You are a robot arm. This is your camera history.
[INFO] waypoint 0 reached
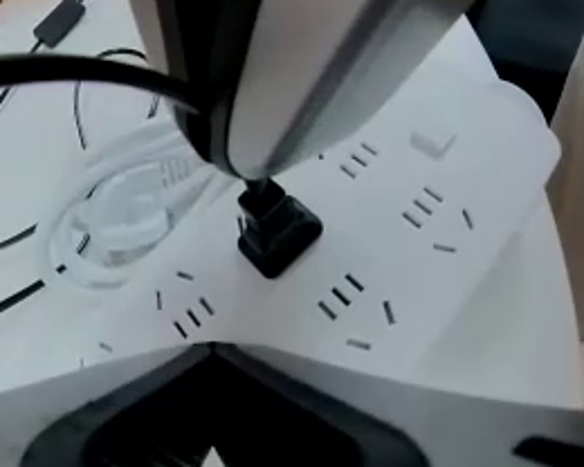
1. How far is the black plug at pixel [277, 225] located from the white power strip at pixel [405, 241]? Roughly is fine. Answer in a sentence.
The estimated distance from the white power strip at pixel [405, 241] to the black plug at pixel [277, 225] is 4cm.
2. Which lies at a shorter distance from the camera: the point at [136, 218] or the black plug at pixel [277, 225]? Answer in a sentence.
Between the point at [136, 218] and the black plug at pixel [277, 225], the one more in the foreground is the black plug at pixel [277, 225].
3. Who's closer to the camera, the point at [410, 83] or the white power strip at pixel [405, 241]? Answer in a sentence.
Between the point at [410, 83] and the white power strip at pixel [405, 241], the one closer to the camera is the white power strip at pixel [405, 241].
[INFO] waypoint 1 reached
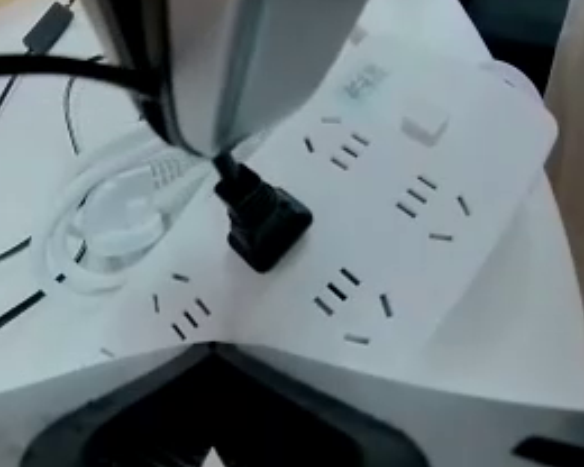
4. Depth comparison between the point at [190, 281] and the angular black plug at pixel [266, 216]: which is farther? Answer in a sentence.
Comparing how far the point at [190, 281] and the angular black plug at pixel [266, 216] are from the camera, the farther is the point at [190, 281].
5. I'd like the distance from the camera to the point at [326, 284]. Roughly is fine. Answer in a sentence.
The point at [326, 284] is at a depth of 11cm.
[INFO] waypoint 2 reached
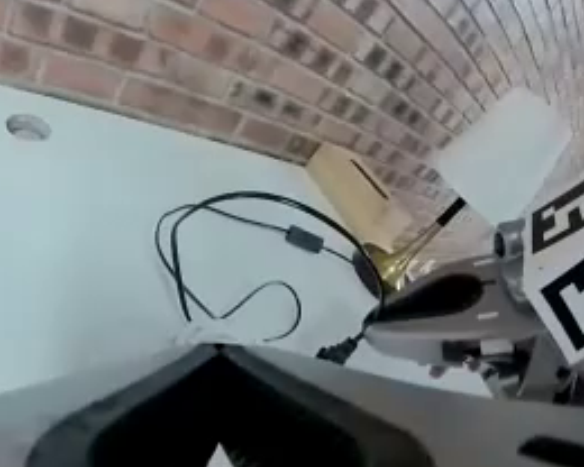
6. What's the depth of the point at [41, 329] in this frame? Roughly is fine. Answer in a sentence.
The camera depth at the point at [41, 329] is 21cm.
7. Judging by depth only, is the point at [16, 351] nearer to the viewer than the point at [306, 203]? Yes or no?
Yes
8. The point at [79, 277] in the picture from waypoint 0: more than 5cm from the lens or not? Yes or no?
Yes
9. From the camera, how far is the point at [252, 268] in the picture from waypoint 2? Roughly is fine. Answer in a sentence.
The photo places the point at [252, 268] in the picture from waypoint 2 at a depth of 42cm.
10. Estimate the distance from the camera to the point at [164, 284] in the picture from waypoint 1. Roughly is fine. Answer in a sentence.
The photo places the point at [164, 284] in the picture from waypoint 1 at a depth of 12cm.
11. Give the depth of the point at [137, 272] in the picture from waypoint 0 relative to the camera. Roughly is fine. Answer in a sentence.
The point at [137, 272] in the picture from waypoint 0 lies at roughly 13cm from the camera.
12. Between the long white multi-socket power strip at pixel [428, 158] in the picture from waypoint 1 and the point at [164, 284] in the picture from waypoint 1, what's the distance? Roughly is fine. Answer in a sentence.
The actual distance between the long white multi-socket power strip at pixel [428, 158] in the picture from waypoint 1 and the point at [164, 284] in the picture from waypoint 1 is close to 11cm.
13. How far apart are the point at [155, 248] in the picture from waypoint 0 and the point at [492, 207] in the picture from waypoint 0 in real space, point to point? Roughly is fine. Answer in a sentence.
The actual distance between the point at [155, 248] in the picture from waypoint 0 and the point at [492, 207] in the picture from waypoint 0 is close to 13cm.
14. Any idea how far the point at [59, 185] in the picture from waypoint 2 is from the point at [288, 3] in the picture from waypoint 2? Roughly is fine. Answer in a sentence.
Taking depth into account, the point at [59, 185] in the picture from waypoint 2 and the point at [288, 3] in the picture from waypoint 2 are 43cm apart.
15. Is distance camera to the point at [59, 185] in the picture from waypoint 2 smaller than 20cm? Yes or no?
No
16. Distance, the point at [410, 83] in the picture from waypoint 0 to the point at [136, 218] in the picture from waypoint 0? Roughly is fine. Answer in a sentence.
The straight-line distance between the point at [410, 83] in the picture from waypoint 0 and the point at [136, 218] in the picture from waypoint 0 is 13cm.
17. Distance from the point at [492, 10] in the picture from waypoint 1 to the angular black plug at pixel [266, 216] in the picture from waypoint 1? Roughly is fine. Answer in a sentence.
The distance separating the angular black plug at pixel [266, 216] in the picture from waypoint 1 and the point at [492, 10] in the picture from waypoint 1 is roughly 74cm.
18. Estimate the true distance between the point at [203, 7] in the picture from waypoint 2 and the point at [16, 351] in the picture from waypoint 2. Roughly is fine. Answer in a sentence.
The distance of the point at [203, 7] in the picture from waypoint 2 from the point at [16, 351] in the picture from waypoint 2 is about 47cm.
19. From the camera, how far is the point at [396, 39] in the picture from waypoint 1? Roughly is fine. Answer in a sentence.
From the lens, the point at [396, 39] in the picture from waypoint 1 is about 14cm away.
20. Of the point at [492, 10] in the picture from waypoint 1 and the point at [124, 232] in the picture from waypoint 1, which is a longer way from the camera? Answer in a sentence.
Out of the point at [492, 10] in the picture from waypoint 1 and the point at [124, 232] in the picture from waypoint 1, the one further from the camera is the point at [492, 10] in the picture from waypoint 1.
